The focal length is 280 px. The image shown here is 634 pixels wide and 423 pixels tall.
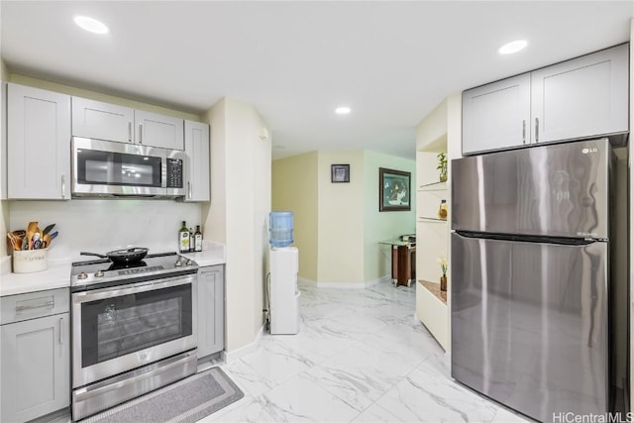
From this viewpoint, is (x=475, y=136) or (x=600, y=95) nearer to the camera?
(x=600, y=95)

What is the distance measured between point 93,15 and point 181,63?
55 cm

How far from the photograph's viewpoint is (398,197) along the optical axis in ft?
18.5

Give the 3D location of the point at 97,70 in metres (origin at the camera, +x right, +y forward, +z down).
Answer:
(-1.63, 2.08, -1.04)

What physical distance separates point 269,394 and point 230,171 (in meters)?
1.89

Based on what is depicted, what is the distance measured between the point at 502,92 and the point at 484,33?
2.39 ft

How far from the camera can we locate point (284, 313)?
3.14 metres

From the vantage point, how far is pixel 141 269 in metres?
2.19

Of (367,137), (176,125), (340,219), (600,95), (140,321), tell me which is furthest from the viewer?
(340,219)

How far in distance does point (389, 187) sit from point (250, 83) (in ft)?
12.2

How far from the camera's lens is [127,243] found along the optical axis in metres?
2.67

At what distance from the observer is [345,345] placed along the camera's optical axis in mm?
2906

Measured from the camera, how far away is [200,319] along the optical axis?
2.46m

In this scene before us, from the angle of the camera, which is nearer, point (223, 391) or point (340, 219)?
point (223, 391)

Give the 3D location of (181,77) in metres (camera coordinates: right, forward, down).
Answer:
(-1.06, 2.19, -1.05)

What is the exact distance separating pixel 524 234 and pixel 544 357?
80 centimetres

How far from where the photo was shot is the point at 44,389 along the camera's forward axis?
1.78 m

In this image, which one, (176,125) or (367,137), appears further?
(367,137)

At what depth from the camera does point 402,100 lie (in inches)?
104

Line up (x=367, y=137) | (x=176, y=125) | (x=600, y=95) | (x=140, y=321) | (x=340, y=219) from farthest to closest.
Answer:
(x=340, y=219) > (x=367, y=137) > (x=176, y=125) > (x=140, y=321) > (x=600, y=95)

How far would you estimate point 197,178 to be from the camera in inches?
108

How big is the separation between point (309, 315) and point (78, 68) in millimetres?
3365

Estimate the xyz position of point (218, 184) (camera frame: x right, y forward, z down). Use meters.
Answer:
(-0.95, 2.70, -0.26)
